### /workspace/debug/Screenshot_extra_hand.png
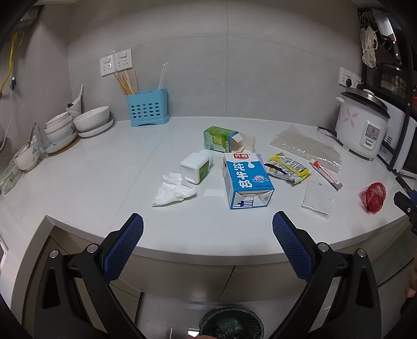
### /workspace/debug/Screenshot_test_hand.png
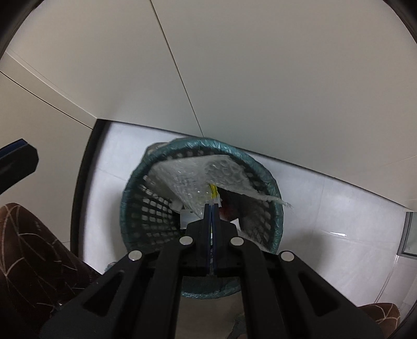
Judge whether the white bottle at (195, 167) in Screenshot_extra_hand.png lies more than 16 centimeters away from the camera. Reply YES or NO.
YES.
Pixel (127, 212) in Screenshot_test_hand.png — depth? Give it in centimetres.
About 25.6 centimeters.
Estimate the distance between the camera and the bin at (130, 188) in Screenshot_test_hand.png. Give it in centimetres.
About 25.5 centimeters.
